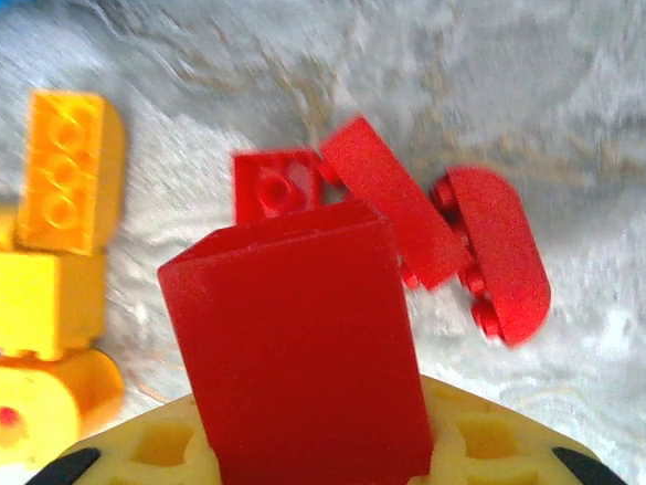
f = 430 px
how far away is the surface at (380,328) from the camera in this shot
In meters, please. Round it.
Answer: 0.06m.
Depth of the surface at (9,433) from the viewer (meters)? Round it.
Answer: 0.17m.
What's the distance to the surface at (3,334) from the camera position (meters)? Round it.
Answer: 0.17m.
How far into the scene is the surface at (295,426), counting from the camera (meters)? Round it.
Answer: 0.06m.
Which sits further from the lens, the surface at (631,191) or the surface at (160,104)?
Answer: The surface at (160,104).
How far is the surface at (465,72) from me, looking through this camera (meters)? Round it.
Answer: 0.17m.
How far is the surface at (3,334) located from the surface at (380,328) (meters)? Round it.
Answer: 0.17m.
